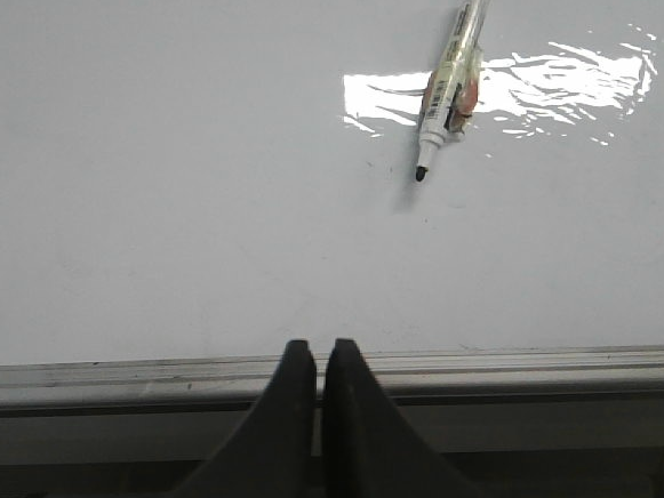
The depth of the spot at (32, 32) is 330 millimetres.
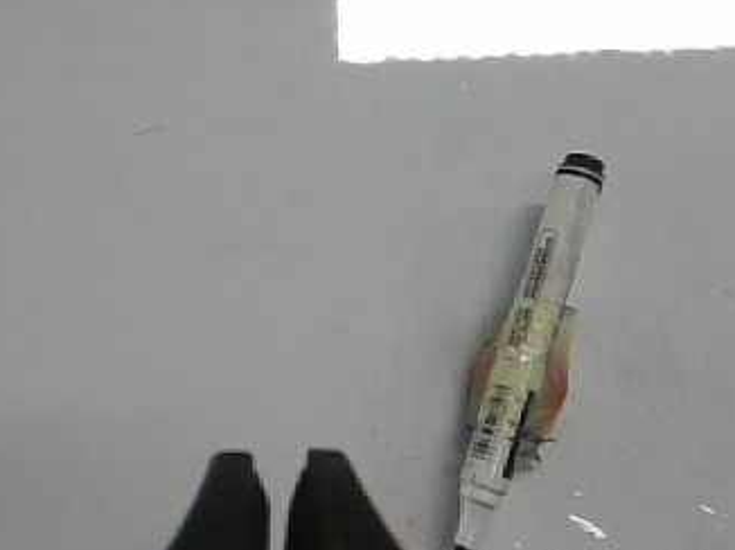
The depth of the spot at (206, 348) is 371 millimetres.
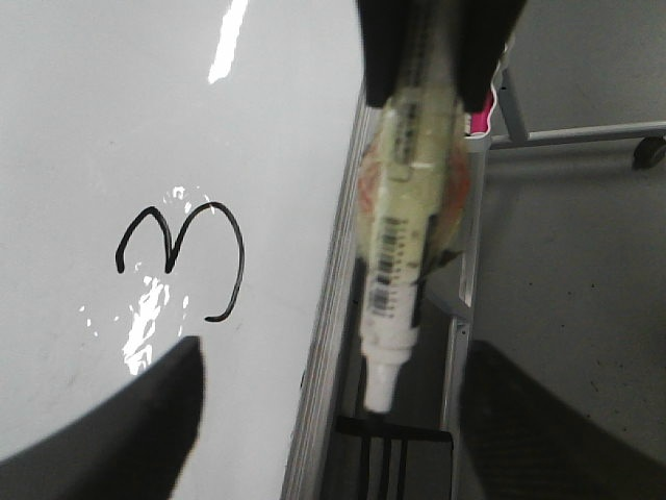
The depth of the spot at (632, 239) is 1021 millimetres.
